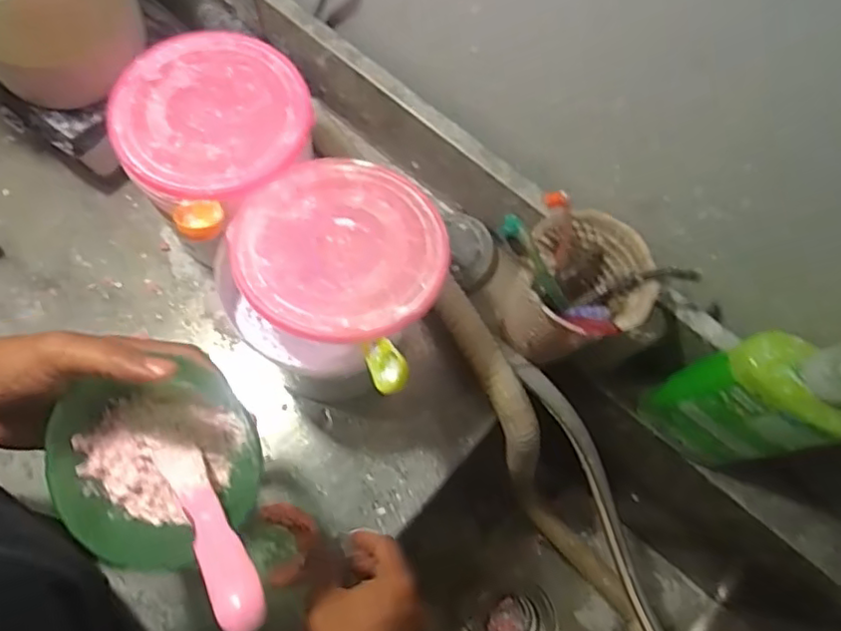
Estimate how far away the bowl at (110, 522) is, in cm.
38.4
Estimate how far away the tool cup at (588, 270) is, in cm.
55.6
